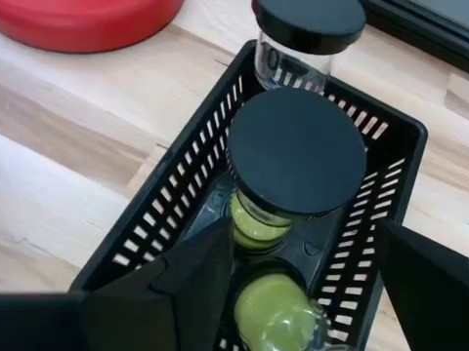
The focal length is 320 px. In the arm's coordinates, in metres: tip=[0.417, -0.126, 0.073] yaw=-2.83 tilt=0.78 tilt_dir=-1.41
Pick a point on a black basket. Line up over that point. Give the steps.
Black basket: at (157, 211)
Spot straight below the gripper: (305, 231)
Offset right in the picture ≈ -0.059 m
Offset up in the picture ≈ 0.017 m
Picture right, in the arm's axes = (cos(yaw), sin(yaw)) = (cos(-2.83), sin(-2.83)) = (-0.952, -0.307)
Picture up, in the arm's axes = (-sin(yaw), cos(yaw)) = (0.307, -0.952)
Move = offset right × picture right + offset up × picture up = -0.059 × (-0.952, -0.307) + 0.017 × (0.307, -0.952) = (0.061, 0.002) m
Target = tip + move = (0.417, -0.126) + (0.061, 0.002) = (0.478, -0.124) m
Distance to move = √(0.061² + 0.002²) = 0.061 m
Lined up already (within 0.02 m)? 0.061 ≥ 0.02, so no
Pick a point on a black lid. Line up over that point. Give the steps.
Black lid: at (295, 151)
Spot straight below the gripper: (305, 231)
Offset right in the picture ≈ -0.007 m
Offset up in the picture ≈ 0.020 m
Picture right, in the arm's axes = (cos(yaw), sin(yaw)) = (cos(-2.83), sin(-2.83)) = (-0.952, -0.307)
Picture up, in the arm's axes = (-sin(yaw), cos(yaw)) = (0.307, -0.952)
Move = offset right × picture right + offset up × picture up = -0.007 × (-0.952, -0.307) + 0.020 × (0.307, -0.952) = (0.013, -0.017) m
Target = tip + move = (0.417, -0.126) + (0.013, -0.017) = (0.430, -0.143) m
Distance to move = √(0.013² + (-0.017)²) = 0.021 m
Lined up already (within 0.02 m)? 0.021 ≥ 0.02, so no
